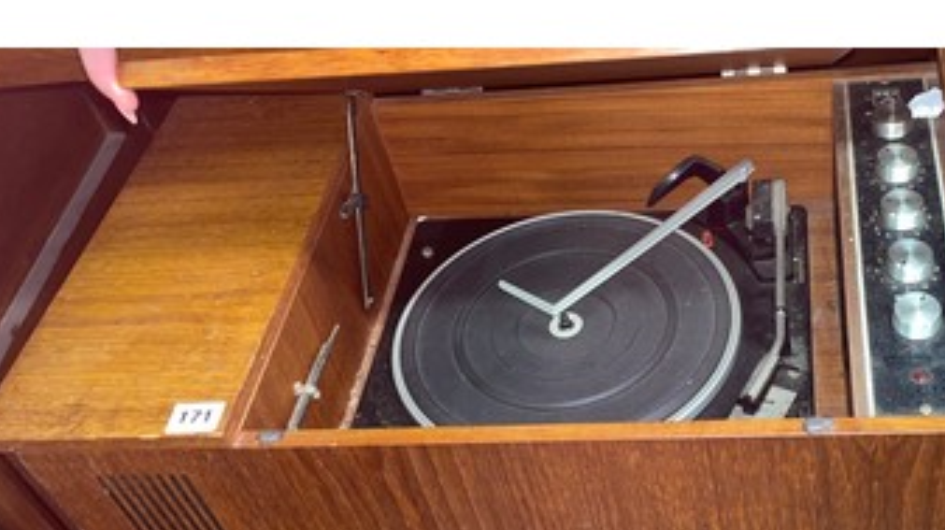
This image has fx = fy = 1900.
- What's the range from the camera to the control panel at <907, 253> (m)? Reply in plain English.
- Around 1.43 meters.
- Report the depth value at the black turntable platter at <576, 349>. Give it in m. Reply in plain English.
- 1.52 meters.
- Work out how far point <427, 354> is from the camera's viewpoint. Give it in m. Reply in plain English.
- About 1.54 meters from the camera.
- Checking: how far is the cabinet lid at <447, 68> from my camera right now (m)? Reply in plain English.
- It's 1.34 meters away.
